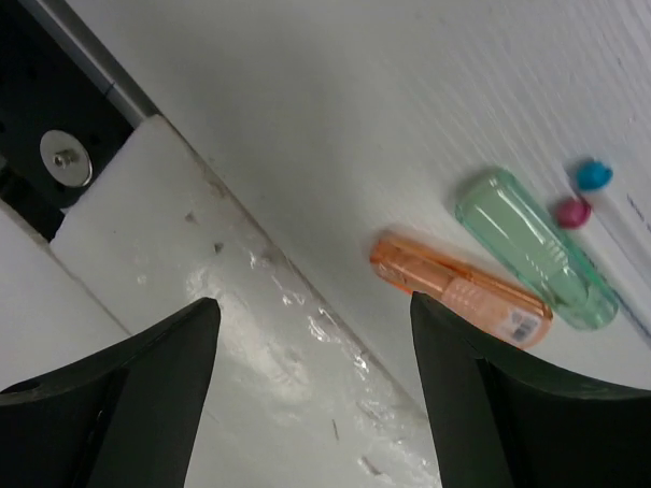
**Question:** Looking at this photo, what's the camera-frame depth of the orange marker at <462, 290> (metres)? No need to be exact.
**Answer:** ~0.19 metres

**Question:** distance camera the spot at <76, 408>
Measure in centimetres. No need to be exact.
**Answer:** ~7 centimetres

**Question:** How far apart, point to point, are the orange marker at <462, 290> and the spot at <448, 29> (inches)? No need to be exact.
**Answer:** ~4 inches

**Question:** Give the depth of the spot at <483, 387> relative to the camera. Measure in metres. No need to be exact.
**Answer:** ~0.08 metres

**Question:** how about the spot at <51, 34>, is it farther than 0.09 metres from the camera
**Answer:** Yes

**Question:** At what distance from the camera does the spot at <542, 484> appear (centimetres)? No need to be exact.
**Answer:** ~6 centimetres

